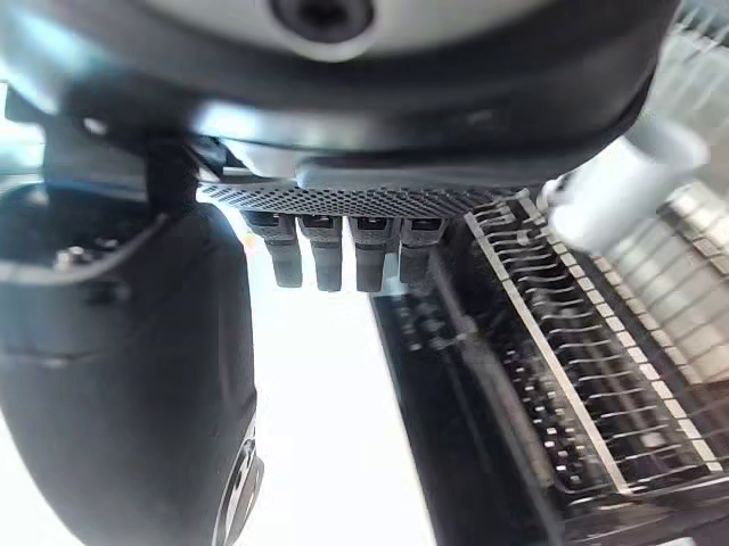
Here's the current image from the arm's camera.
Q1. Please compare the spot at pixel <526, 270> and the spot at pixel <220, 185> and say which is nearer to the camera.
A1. spot at pixel <220, 185>

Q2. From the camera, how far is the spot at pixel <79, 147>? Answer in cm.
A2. 4.7

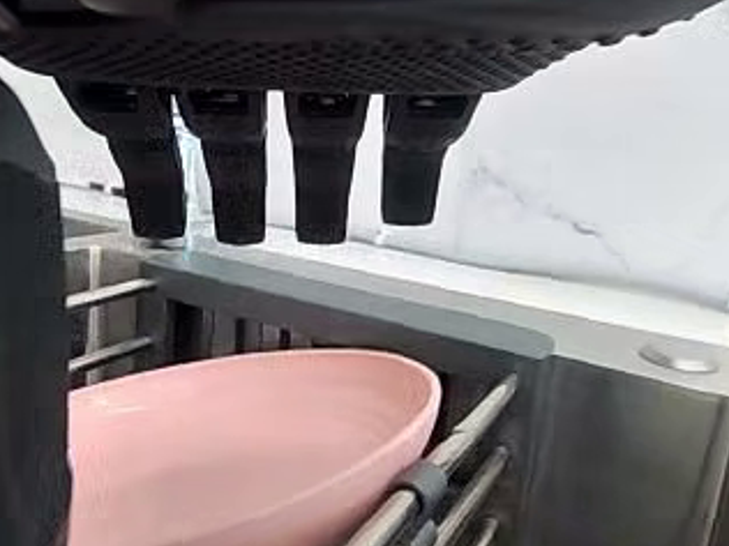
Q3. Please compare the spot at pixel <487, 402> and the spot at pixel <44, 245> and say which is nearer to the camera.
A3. spot at pixel <44, 245>

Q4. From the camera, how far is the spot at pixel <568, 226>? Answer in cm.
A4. 42.5

